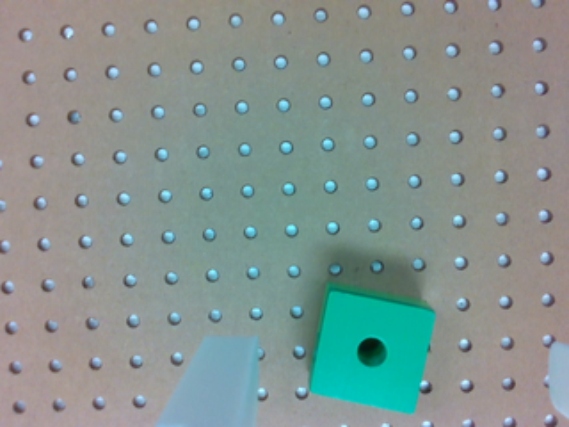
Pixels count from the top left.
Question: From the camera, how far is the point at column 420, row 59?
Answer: 32.4 cm

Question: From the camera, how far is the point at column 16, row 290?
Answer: 33.9 cm

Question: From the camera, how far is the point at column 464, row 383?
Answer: 33.7 cm

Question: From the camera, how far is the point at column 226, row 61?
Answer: 32.7 cm

